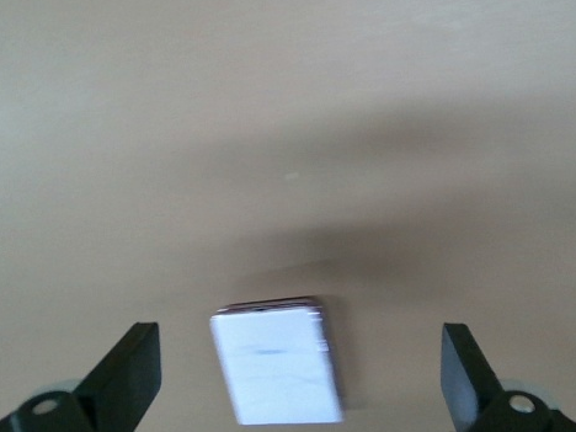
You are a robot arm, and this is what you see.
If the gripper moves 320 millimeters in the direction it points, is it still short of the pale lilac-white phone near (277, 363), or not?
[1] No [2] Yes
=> 1
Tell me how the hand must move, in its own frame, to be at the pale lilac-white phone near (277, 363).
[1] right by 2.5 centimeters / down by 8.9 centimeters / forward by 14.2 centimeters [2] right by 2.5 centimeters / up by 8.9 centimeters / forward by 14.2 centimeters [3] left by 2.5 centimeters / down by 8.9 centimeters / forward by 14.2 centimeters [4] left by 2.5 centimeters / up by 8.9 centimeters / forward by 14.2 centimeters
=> 3
